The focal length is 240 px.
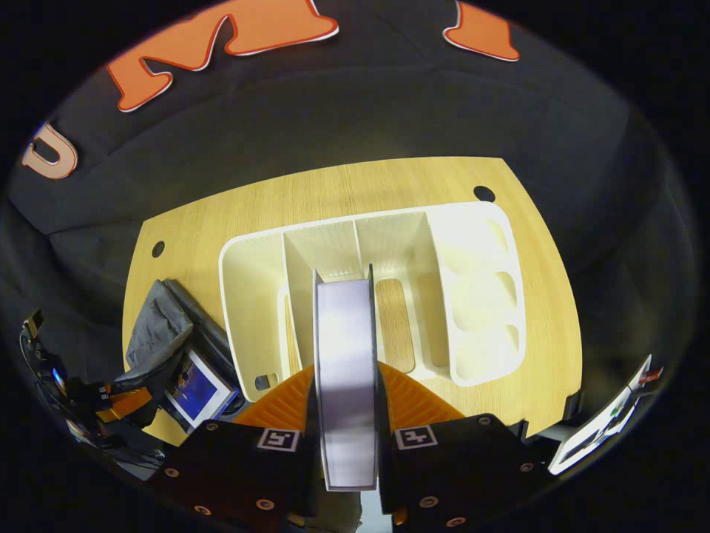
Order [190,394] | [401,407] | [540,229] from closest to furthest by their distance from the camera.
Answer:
[401,407] < [190,394] < [540,229]

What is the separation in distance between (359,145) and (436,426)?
0.502 metres

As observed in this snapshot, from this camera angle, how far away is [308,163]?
476 mm

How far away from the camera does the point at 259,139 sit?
1.187ft

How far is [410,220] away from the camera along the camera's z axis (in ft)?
0.840

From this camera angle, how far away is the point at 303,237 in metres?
0.266

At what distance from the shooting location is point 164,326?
342 millimetres

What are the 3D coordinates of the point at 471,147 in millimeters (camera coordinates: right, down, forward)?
(274, -311, 436)

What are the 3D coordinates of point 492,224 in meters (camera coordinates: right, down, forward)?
(0.163, -0.056, 0.242)

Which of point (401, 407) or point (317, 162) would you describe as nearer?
point (401, 407)

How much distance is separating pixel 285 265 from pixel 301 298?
0.052 metres

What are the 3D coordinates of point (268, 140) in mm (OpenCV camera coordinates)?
(-158, -274, 369)

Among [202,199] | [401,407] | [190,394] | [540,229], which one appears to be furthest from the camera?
[202,199]

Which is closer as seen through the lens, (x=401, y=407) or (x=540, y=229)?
(x=401, y=407)

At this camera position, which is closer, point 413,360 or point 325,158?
point 413,360

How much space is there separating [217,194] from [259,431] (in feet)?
2.139

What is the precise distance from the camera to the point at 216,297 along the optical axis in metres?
0.425

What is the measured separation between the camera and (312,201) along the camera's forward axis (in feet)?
1.606

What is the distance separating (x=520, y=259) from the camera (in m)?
0.394

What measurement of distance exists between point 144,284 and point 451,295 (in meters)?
0.717

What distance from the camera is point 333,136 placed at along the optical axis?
39.1 cm

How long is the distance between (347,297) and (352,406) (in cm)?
7.1

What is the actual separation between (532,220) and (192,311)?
76.9 centimetres
